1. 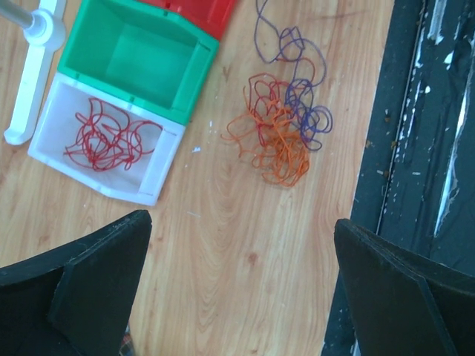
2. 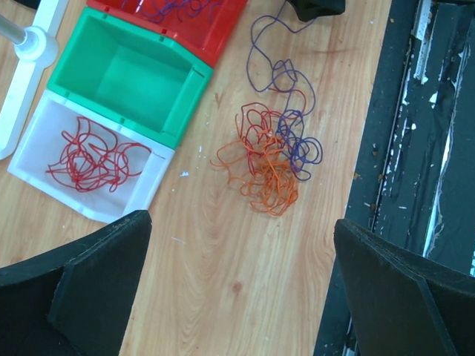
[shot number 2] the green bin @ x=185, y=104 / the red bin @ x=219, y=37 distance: 10 centimetres
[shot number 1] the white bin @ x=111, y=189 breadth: 12 centimetres
